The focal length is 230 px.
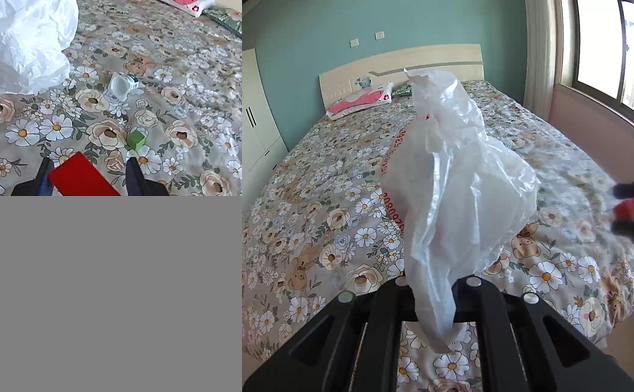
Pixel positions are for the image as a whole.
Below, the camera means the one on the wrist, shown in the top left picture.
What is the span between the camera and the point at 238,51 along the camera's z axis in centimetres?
125.2

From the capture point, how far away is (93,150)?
0.484 meters

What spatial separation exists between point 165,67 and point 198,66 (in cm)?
19.5

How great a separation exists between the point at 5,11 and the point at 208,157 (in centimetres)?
54.3

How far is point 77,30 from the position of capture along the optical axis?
94.1 centimetres

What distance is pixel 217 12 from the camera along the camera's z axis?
1515 mm

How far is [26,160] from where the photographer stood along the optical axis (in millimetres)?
413

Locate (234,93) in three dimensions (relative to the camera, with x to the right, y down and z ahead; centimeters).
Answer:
(44.7, -1.9, 82.8)

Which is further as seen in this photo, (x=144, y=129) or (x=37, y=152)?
(x=144, y=129)

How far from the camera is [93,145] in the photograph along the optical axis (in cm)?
49.3

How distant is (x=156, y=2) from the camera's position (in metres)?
1.651

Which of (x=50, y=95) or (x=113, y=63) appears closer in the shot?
(x=50, y=95)

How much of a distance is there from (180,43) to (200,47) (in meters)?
0.126

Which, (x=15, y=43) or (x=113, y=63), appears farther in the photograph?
(x=113, y=63)

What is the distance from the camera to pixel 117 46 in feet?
2.877

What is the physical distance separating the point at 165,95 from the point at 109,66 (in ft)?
0.678

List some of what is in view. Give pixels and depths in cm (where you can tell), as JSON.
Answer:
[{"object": "small clear cup", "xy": [121, 87]}, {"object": "red block", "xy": [89, 195], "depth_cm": 9.1}, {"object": "bed", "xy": [223, 103], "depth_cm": 75.3}]

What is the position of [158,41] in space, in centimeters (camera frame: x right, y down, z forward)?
(17.9, -26.4, 104.9)
